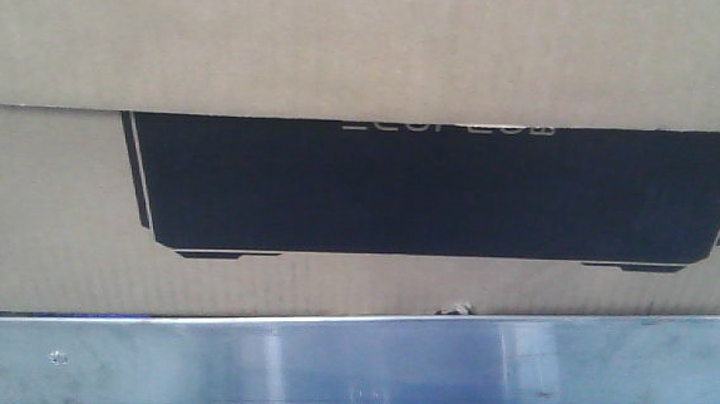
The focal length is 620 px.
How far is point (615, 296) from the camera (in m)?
0.287
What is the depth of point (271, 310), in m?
0.293
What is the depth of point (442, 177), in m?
0.253
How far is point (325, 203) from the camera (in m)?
0.261
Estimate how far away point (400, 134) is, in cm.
24.4
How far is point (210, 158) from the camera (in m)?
0.248
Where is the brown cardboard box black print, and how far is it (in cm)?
(213, 118), 24.0 cm
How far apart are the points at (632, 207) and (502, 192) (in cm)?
5.7
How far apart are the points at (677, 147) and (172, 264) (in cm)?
22.0
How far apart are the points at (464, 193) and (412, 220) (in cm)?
2.6
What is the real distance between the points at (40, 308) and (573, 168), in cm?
25.1
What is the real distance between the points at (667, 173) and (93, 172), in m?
0.235
